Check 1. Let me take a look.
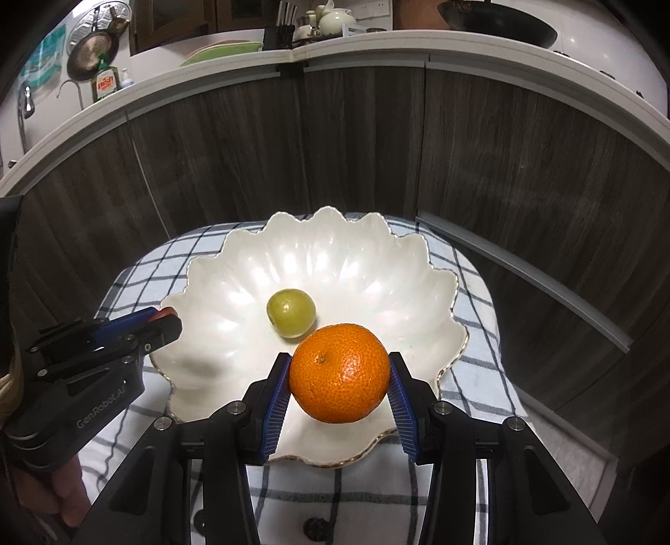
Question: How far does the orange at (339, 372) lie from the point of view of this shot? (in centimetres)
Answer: Somewhere near 9.6 cm.

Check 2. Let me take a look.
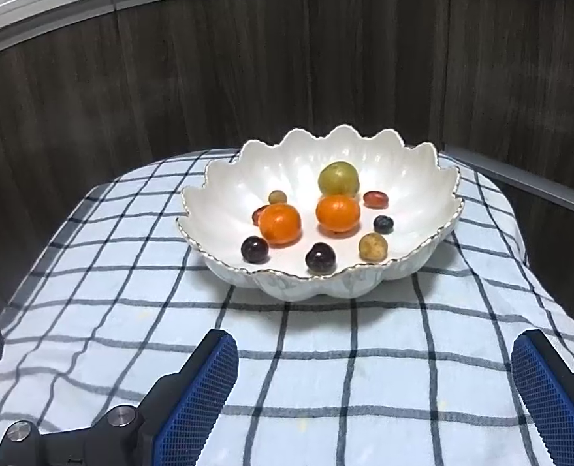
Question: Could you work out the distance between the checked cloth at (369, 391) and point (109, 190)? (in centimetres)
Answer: Roughly 49.2 cm in a straight line.

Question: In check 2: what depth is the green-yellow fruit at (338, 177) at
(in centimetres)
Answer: Around 44.4 cm.

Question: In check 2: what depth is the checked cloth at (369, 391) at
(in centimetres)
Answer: Roughly 26.9 cm.

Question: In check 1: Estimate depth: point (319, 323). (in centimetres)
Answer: It's about 27.2 cm away.

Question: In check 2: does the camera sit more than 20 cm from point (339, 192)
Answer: Yes

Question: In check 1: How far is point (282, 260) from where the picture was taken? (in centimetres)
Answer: That's 31.7 cm.

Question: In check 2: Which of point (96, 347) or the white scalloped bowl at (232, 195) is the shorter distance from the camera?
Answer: point (96, 347)

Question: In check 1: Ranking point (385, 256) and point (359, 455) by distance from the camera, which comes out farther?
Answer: Point (385, 256), by depth.

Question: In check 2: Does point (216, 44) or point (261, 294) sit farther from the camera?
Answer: The farther one is point (216, 44).

